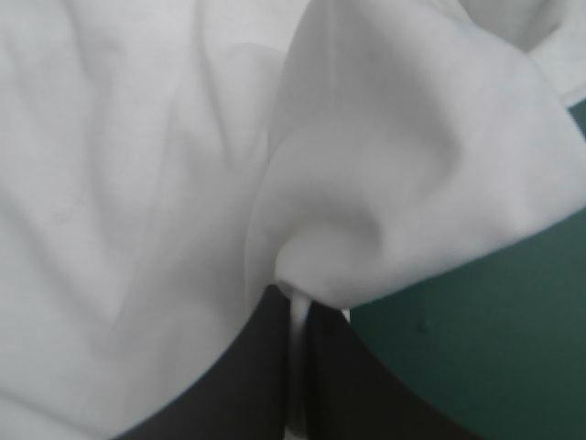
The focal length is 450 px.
Q1. At what distance from the camera does the spot at column 188, row 73 appear?
A: 16.6cm
B: 53.7cm
C: 96.7cm
D: 29.8cm
A1. A

Q2. At what distance from the camera does the spot at column 76, row 170 appear?
A: 3.2cm
B: 9.8cm
C: 17.1cm
D: 5.7cm
A2. C

Q3. At what distance from the camera does the spot at column 19, row 235 appear?
A: 3.8cm
B: 6.3cm
C: 17.4cm
D: 10.4cm
A3. C

Q4. At what distance from the camera does the spot at column 127, row 69 appear?
A: 6.9cm
B: 16.5cm
C: 10.6cm
A4. B

Q5. At what distance from the camera does the spot at column 41, row 325 appear?
A: 38.0cm
B: 17.6cm
A5. B

Q6. At what distance from the camera does the spot at column 212, row 177 appear?
A: 8.5cm
B: 16.8cm
A6. B

Q7. Can you tell if the spot at column 461, row 338 is more than 10cm away from the camera?
A: No
B: Yes
A7. B

